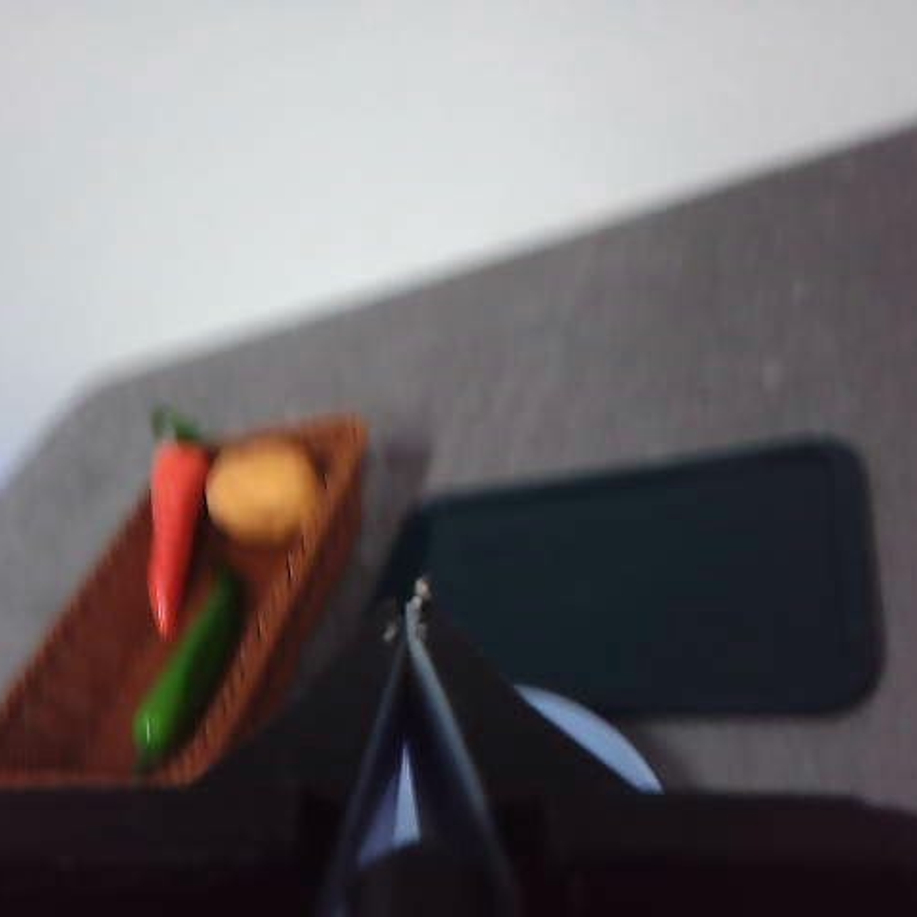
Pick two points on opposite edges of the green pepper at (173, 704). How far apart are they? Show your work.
Actual span ≈ 12.0 cm
Endpoints: (136, 769), (237, 594)
Span in pixels = √((237 - 136)² + (769 - 594)²) = 202 px
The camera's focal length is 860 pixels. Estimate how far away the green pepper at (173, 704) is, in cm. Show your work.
Depth = focal length × actual span / span in pixels = 860 × 12.0 / 202 = 51.1 cm
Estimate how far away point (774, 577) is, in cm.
40.8
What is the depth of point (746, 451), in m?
0.472
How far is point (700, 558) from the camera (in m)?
0.437
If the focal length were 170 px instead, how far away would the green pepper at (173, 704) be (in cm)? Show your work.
Depth = focal length × actual span / span in pixels = 170 × 12.0 / 202 = 10.1 cm
